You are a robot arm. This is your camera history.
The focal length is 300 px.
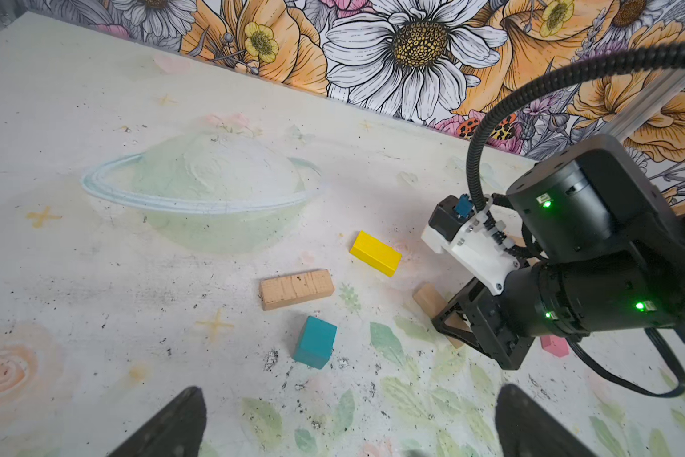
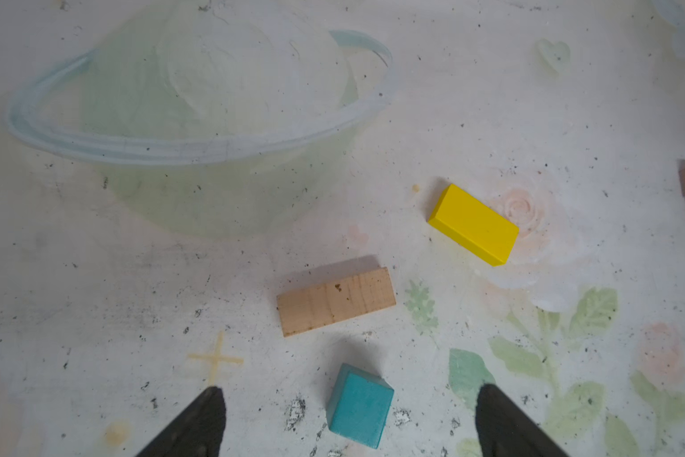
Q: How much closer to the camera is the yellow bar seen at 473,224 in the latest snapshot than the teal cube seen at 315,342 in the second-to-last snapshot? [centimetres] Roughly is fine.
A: 5
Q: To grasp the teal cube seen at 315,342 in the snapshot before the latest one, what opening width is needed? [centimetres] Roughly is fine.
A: 3
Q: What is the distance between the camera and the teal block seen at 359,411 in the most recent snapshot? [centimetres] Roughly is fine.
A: 17
